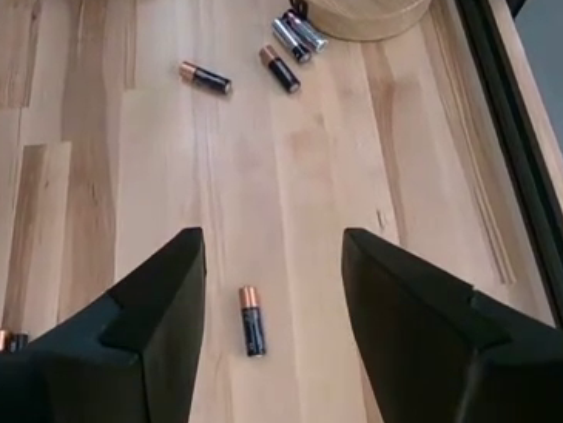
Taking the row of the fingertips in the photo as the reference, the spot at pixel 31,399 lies below it.
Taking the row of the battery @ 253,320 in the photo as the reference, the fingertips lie above it.
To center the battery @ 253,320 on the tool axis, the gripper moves 0.1 in to the right and 7.0 in down.
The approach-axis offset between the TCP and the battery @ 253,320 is 8.0 in.
